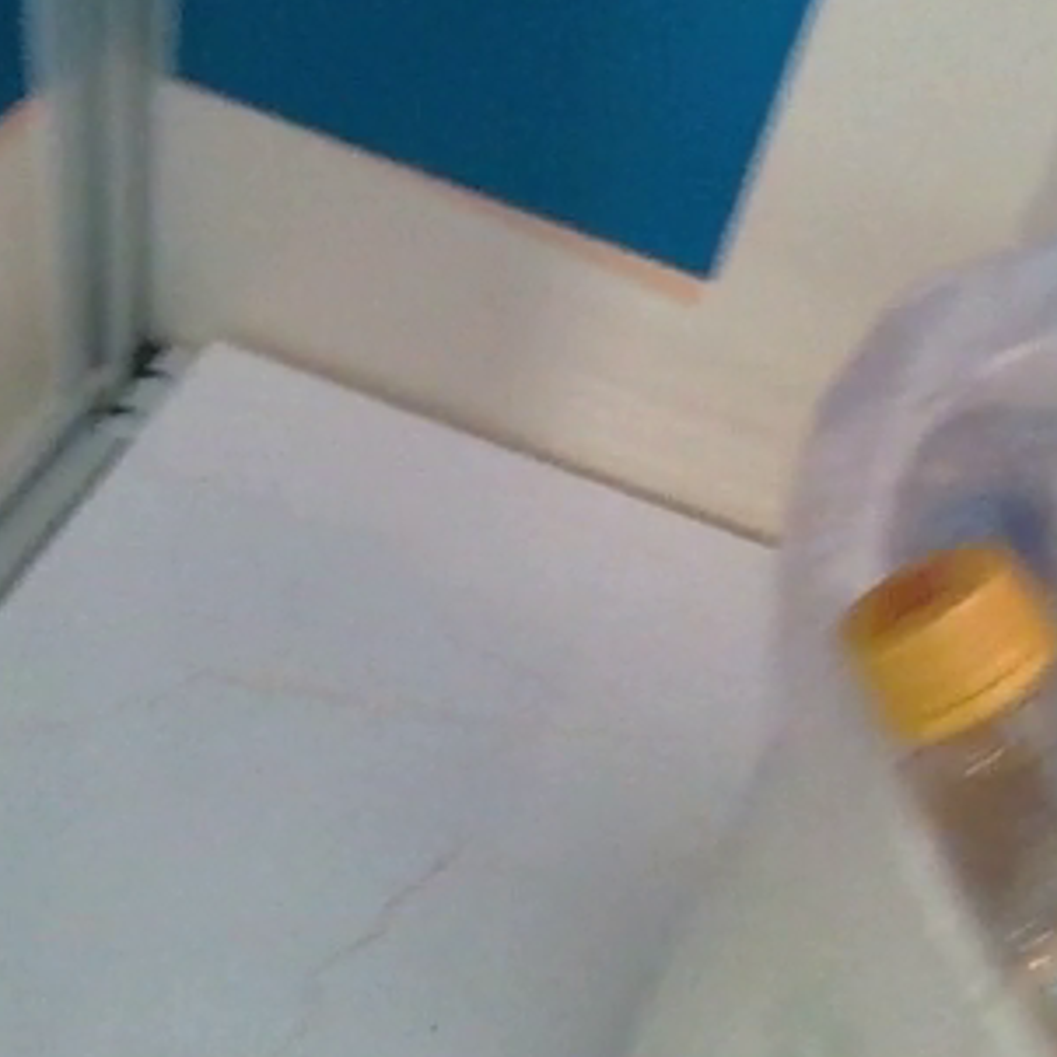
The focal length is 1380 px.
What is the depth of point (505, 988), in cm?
49.4
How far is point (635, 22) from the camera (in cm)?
51.9
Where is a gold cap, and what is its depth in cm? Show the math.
Location: (957, 635)
Endpoints: (864, 684), (1046, 594)
Apparent span = √((1046 - 864)² + (684 - 594)²) = 203 px
True span ≈ 3.1 cm
Depth = focal length × true span / apparent span = 1380 × 3.1 / 203 = 21.1 cm
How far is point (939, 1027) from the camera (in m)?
0.22
